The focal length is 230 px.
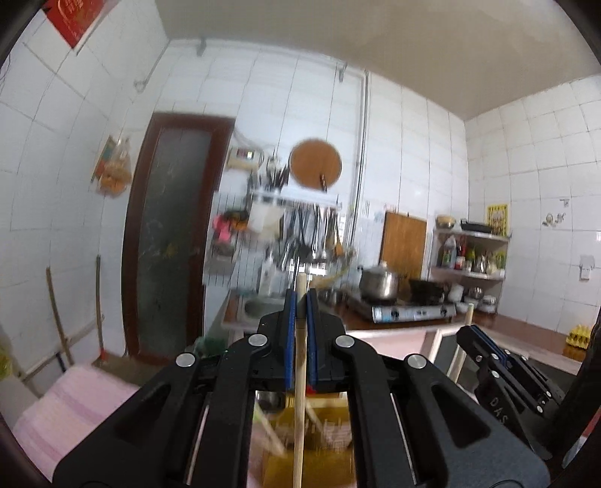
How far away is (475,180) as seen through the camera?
1820mm

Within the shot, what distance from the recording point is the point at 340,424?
0.275 m

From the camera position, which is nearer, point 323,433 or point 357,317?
point 323,433

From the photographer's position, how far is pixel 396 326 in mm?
1095

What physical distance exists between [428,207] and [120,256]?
2.454 metres

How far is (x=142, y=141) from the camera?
1.264 meters

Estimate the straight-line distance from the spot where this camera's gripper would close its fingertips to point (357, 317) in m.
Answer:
1.191

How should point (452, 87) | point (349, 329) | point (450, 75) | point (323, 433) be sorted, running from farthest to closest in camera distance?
point (452, 87) > point (450, 75) > point (349, 329) > point (323, 433)

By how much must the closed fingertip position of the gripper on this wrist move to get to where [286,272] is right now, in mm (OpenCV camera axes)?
(-85, 174, 1322)

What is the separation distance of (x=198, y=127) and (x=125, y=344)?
1.716m

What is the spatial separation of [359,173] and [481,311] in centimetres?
155.3

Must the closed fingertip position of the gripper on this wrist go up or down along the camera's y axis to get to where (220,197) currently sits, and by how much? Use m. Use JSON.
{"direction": "up", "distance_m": 0.303}

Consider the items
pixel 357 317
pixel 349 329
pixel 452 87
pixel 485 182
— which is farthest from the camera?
pixel 485 182

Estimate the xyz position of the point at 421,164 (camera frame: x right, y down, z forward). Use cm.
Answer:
(105.3, -65.0, 175.5)

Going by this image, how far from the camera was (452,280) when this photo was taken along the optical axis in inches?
71.25

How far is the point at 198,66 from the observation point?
1317mm

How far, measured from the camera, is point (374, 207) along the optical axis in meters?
1.646

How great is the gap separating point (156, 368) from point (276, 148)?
6.019ft

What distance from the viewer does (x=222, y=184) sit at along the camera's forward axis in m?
1.409

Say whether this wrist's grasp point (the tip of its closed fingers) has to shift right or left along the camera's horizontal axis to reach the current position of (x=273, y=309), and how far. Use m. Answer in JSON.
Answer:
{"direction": "left", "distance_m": 0.142}

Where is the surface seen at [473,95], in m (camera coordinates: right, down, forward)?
(1.660, -1.377, 1.432)

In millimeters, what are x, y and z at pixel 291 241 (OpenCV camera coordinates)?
(-54, 12, 1390)

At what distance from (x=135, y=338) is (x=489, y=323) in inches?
101.58

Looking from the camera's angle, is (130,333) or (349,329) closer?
(349,329)

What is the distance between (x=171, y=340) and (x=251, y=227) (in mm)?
1037

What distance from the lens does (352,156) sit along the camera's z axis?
1599 mm

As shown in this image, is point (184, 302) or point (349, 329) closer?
point (349, 329)
